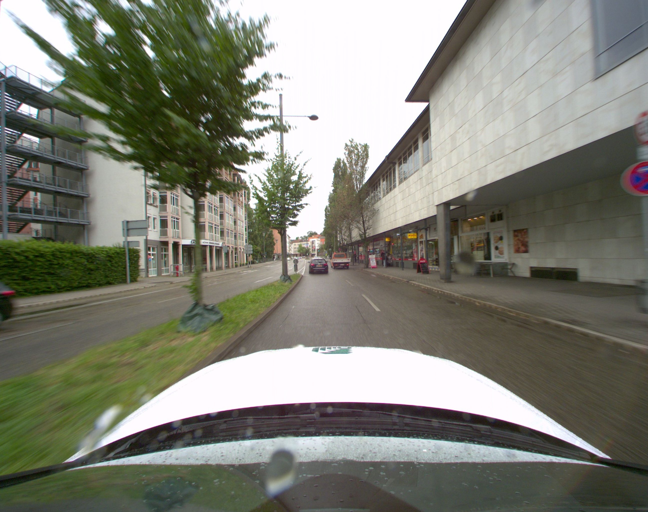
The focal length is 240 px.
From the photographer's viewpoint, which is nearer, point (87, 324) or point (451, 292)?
point (87, 324)

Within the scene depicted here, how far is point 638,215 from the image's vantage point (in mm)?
7793

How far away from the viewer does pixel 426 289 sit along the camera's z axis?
1091 centimetres

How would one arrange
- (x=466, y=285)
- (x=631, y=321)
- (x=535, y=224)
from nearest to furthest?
1. (x=631, y=321)
2. (x=466, y=285)
3. (x=535, y=224)

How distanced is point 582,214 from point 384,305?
29.1 feet

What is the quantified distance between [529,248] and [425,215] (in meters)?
6.15

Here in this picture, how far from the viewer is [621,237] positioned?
821 cm

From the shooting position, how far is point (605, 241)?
342 inches

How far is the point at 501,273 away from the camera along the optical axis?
13.0 metres

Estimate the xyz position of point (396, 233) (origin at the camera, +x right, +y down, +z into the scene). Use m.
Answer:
(7.41, -2.28, 26.24)

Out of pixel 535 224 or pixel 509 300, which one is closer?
pixel 509 300

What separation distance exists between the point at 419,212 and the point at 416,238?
4853 mm

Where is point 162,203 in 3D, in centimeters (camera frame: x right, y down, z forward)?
(-2066, -631, 3010)

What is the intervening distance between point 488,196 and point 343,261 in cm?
1865

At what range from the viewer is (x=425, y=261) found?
16.7 metres

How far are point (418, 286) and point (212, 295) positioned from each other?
375 inches

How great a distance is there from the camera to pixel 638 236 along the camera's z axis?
7.81 metres

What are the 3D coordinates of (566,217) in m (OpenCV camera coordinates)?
(9.77, -1.50, 9.97)

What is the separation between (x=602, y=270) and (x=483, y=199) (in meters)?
4.84

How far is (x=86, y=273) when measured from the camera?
51.1 ft

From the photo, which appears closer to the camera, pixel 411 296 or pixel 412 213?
pixel 411 296

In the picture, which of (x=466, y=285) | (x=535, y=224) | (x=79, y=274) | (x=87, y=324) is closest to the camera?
(x=87, y=324)

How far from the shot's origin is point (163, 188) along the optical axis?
4958 mm
